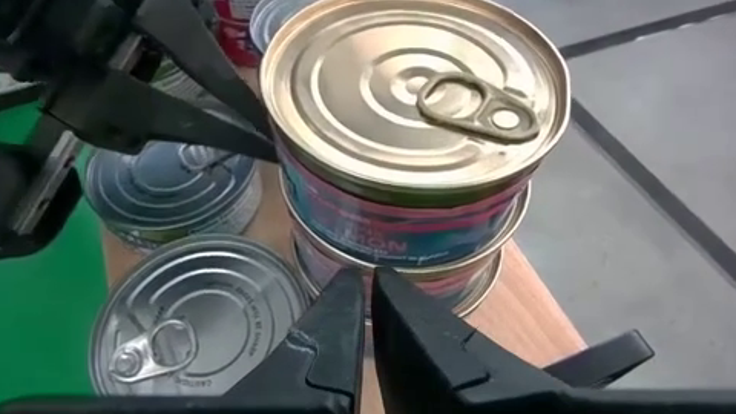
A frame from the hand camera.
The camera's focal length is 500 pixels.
1. closer one? the surface at column 169, row 175 / the surface at column 175, row 312
Answer in JSON.
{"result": "surface at column 175, row 312"}
2. depth of the surface at column 715, row 216
(in metres) Answer in JSON.
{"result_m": 1.585}
3. How far into the scene is the surface at column 216, row 163, counting from the camera? (in metres) Answer in JSON.
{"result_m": 0.235}
4. the surface at column 393, row 25 further from lens than the surface at column 151, row 200
Answer in JSON.
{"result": false}
5. Quick one: depth of the surface at column 3, row 32? (in metres) Answer in JSON.
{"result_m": 0.160}
6. What is the direct line distance between the surface at column 175, row 312 and the surface at column 3, row 32? (in metres) Answer in JSON.
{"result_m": 0.116}
